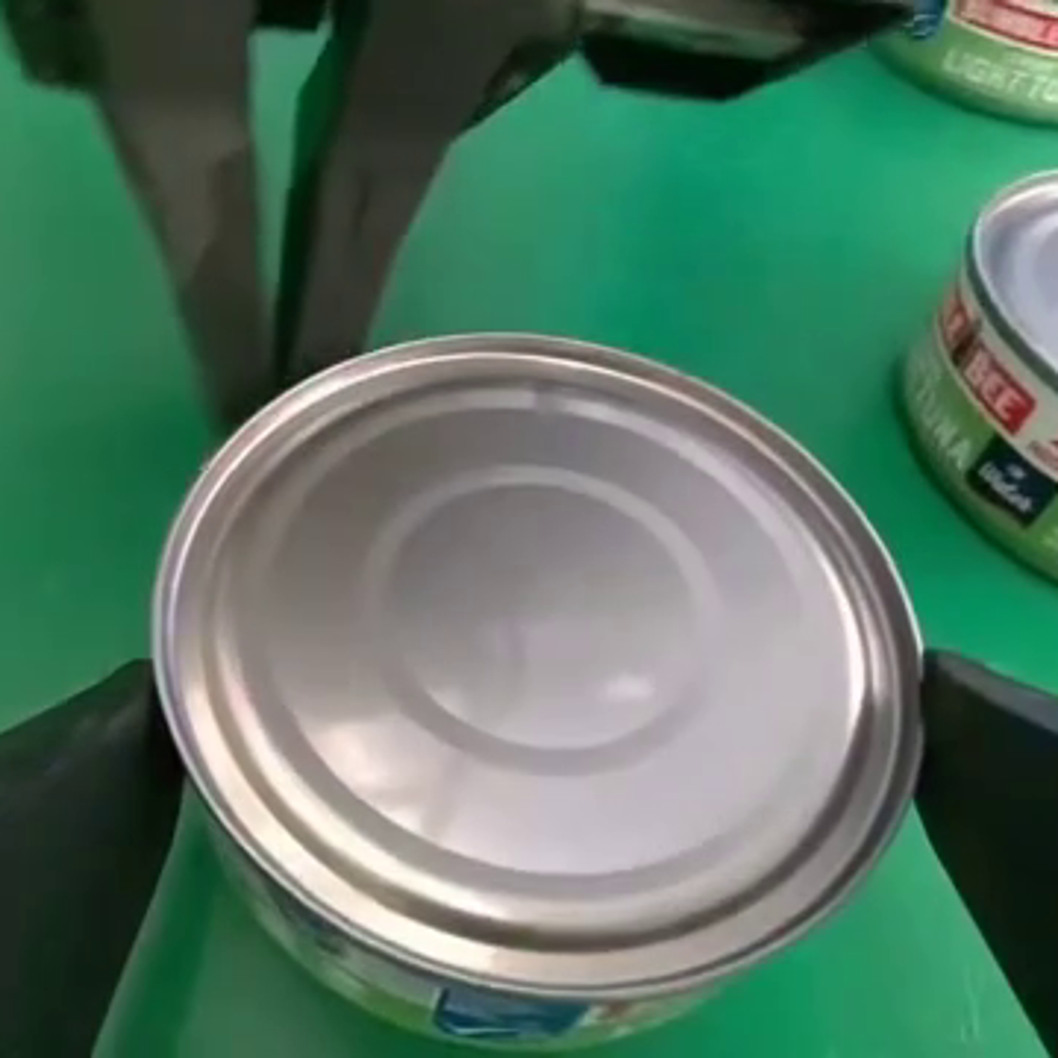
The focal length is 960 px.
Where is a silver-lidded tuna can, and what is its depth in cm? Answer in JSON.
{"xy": [530, 662], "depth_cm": 10.0}
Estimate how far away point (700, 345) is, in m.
0.193
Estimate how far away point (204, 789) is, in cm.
8.9
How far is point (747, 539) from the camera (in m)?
0.109
